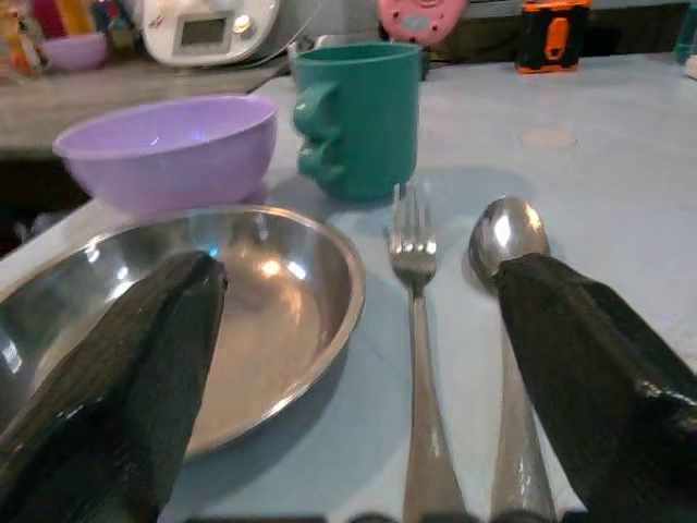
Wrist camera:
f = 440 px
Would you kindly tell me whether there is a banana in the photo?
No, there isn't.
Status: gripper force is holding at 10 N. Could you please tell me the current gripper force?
The gripper force is currently 10 N.
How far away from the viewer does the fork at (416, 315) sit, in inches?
about 7.9 inches
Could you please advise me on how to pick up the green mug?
Please grip it gently by its handle and keep it upright in case there is something inside.
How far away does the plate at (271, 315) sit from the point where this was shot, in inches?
about 8.1 inches
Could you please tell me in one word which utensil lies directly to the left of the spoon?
Fork
